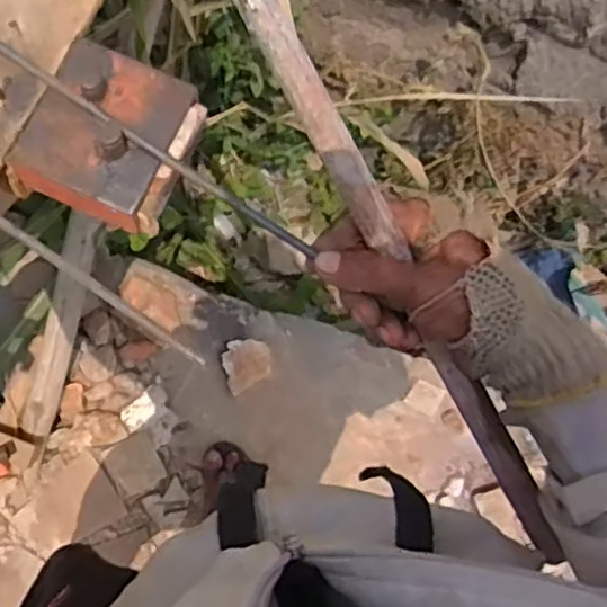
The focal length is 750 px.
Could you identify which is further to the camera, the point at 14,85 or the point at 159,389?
the point at 159,389

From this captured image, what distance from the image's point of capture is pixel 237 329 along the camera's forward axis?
1479mm

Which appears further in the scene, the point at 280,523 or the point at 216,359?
the point at 216,359

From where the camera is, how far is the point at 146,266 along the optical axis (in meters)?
1.47

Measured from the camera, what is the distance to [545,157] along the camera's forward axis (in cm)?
167.6

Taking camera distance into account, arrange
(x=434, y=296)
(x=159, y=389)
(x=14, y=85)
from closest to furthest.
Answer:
(x=434, y=296), (x=14, y=85), (x=159, y=389)

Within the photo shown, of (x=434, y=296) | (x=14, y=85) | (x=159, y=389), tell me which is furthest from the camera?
(x=159, y=389)

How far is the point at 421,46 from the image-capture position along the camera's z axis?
1.59 metres

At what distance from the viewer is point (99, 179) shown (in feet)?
1.50

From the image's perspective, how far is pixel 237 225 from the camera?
1979mm

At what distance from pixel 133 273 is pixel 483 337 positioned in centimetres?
111.9

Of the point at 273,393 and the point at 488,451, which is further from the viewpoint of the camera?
the point at 273,393

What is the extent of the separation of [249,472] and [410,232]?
1.04 meters

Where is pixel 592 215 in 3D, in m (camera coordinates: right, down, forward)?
(0.715, -0.227, 1.980)

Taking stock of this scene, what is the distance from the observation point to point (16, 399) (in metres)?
1.32

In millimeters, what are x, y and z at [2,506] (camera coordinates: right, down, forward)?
(-555, 373, 1342)

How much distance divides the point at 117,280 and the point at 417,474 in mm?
686

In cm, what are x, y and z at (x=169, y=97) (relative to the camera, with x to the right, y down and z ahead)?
(-8.9, -13.6, 47.7)

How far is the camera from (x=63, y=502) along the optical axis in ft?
4.50

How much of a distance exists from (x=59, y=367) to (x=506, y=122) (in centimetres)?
106.2

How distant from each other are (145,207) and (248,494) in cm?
20.2

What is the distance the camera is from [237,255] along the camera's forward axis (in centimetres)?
201.0

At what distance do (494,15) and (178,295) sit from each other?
807mm
